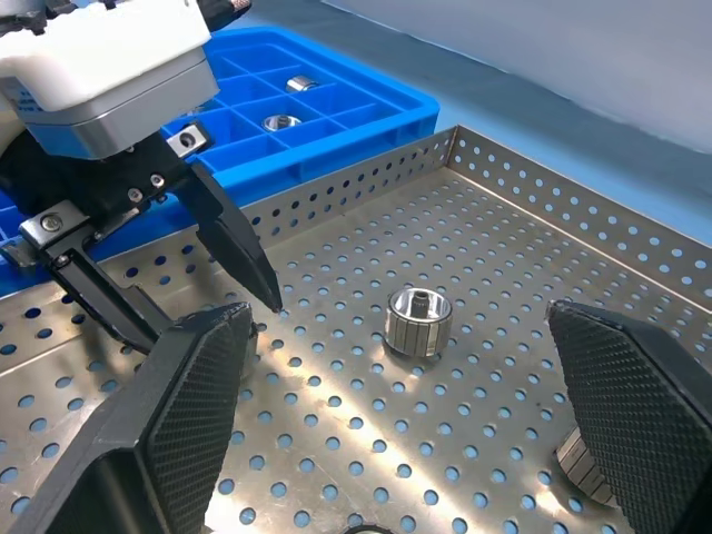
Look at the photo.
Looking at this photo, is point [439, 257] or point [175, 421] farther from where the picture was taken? Point [439, 257].
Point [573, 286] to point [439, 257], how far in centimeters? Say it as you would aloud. Ten centimetres.
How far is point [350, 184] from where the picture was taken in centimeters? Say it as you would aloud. Thirty-three centimetres.
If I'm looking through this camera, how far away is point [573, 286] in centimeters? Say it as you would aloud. Thirty-one centimetres.
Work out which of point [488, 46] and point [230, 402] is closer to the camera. Point [230, 402].
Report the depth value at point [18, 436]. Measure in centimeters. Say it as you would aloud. Nineteen centimetres.
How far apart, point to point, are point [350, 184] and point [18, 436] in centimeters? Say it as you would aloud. Twenty-four centimetres.
